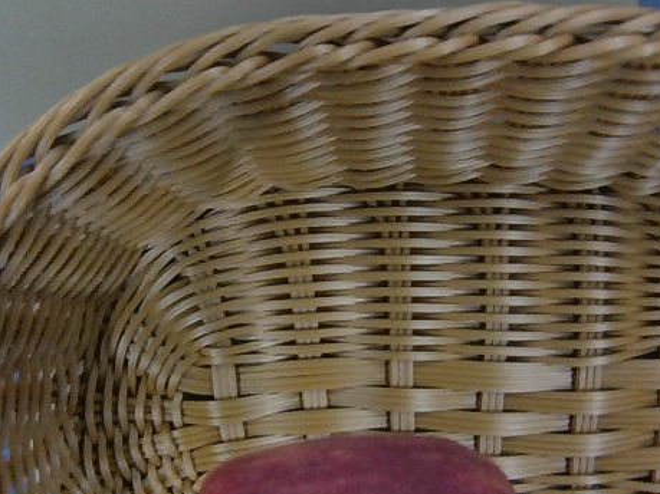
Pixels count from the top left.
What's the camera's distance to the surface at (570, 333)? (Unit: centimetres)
23.5 cm
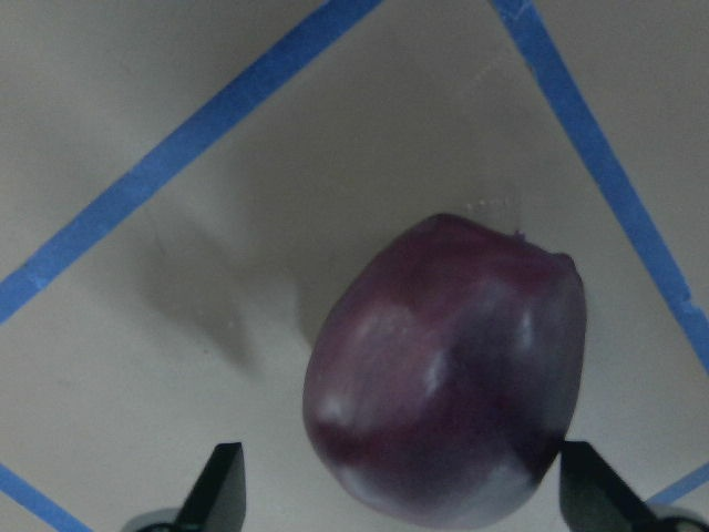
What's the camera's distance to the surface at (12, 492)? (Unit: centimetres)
19.1 cm
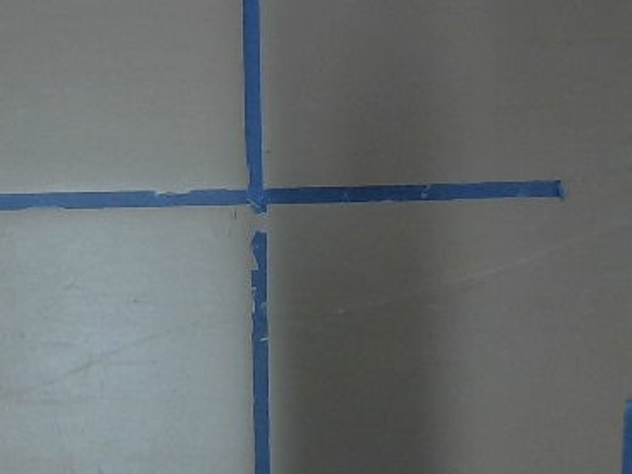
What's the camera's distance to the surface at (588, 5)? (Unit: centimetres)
49.2 cm
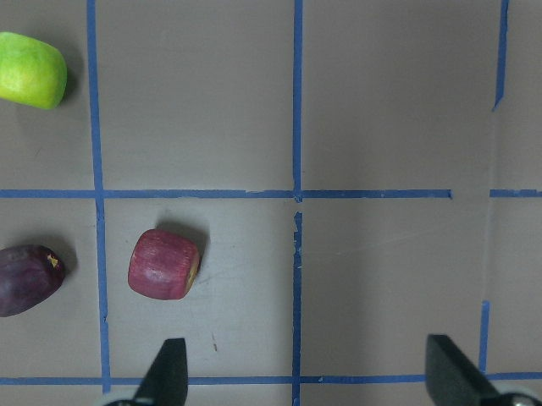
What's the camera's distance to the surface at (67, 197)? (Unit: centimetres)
47.3 cm
